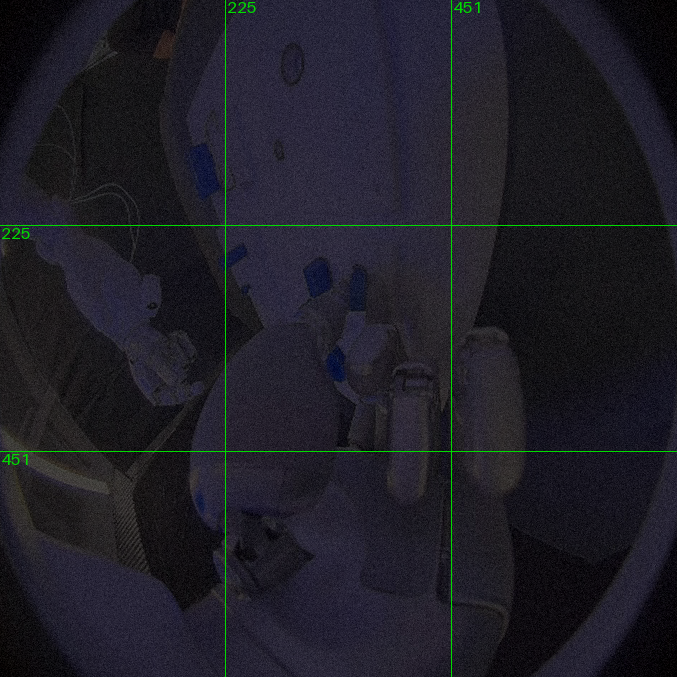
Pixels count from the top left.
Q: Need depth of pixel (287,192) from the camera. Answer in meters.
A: approximately 0.132 m
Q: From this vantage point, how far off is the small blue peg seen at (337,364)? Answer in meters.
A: approximately 0.225 m
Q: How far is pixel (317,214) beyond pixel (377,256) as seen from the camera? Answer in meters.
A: approximately 0.022 m
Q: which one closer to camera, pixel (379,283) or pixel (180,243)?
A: pixel (379,283)
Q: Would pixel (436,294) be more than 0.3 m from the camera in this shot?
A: no
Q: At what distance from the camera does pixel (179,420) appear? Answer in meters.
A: approximately 0.964 m
